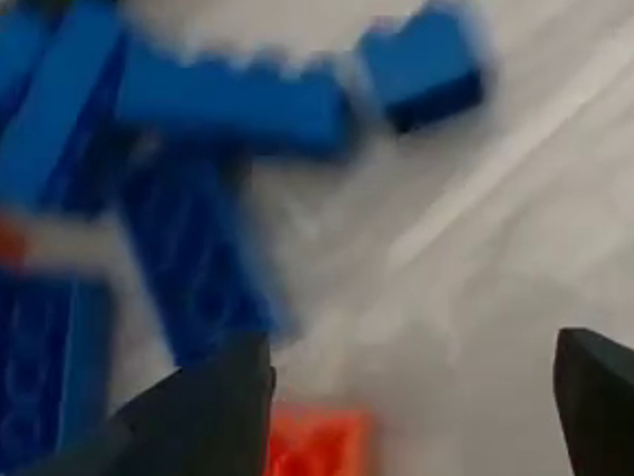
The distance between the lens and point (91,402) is 21.6 cm.
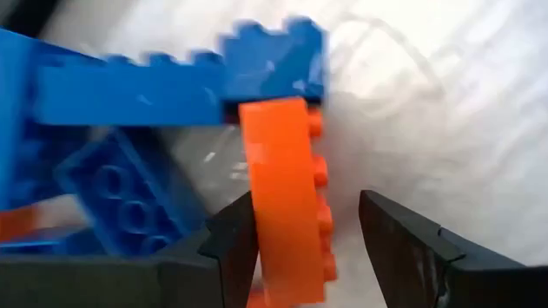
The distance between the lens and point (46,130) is 10.1 cm.
